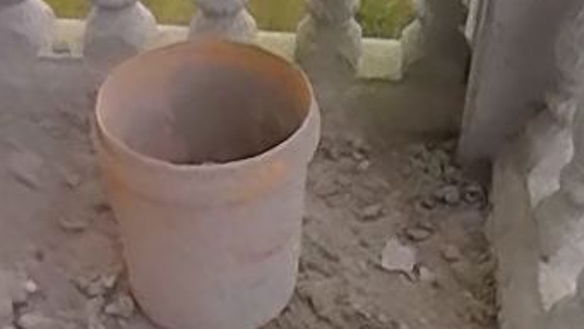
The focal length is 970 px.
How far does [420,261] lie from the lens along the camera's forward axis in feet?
4.778

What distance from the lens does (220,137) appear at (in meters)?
1.397

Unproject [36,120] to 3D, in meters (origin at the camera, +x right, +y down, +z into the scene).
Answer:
(-0.442, -0.076, 1.665)

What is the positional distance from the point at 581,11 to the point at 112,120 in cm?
62.9

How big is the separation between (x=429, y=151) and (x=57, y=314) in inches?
25.08

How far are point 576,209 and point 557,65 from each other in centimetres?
22.1

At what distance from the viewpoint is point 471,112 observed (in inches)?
59.11

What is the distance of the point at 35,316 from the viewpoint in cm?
138.0

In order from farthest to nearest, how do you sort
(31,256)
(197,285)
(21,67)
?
(21,67) → (31,256) → (197,285)

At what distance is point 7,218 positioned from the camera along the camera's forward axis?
1.565 m

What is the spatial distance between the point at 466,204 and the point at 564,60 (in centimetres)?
29.1

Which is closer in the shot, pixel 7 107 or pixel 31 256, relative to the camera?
pixel 31 256

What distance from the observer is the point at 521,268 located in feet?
4.489

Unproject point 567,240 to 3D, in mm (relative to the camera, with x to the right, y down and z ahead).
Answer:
(364, 101, 1295)

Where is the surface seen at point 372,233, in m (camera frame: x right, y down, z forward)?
(0.125, 0.108, 1.512)

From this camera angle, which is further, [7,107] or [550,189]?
[7,107]

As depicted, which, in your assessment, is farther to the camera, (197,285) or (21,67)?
(21,67)

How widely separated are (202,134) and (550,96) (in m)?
0.494

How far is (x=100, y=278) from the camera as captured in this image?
1440 mm

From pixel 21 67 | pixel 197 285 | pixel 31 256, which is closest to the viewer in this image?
pixel 197 285

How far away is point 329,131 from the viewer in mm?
1594

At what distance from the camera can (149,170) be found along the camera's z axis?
1.184 metres

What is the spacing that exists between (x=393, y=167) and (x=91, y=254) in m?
0.498
